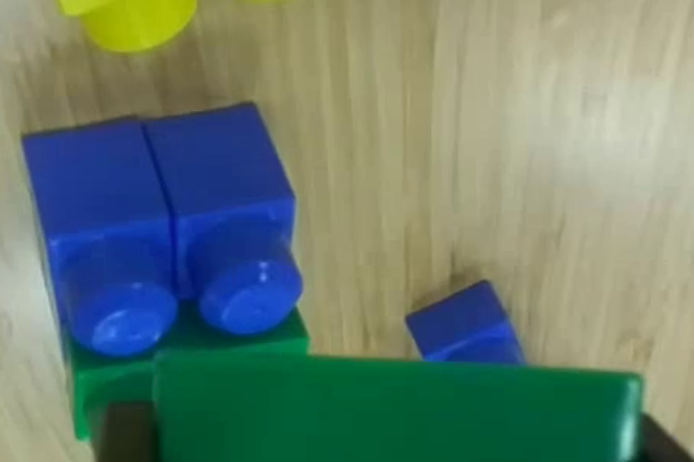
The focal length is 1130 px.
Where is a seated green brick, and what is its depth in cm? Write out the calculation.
Pixel: (295, 430)
Opposite edges: (158, 425), (636, 440)
Size in the image = √((636 − 158)² + (440 − 425)²) = 478 px
Actual size ≈ 6.2 cm
Depth = focal length × actual size / size in the image = 1130 × 6.2 / 478 = 14.7 cm
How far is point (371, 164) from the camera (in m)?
0.332
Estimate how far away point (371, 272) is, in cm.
37.1
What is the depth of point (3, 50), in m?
0.273
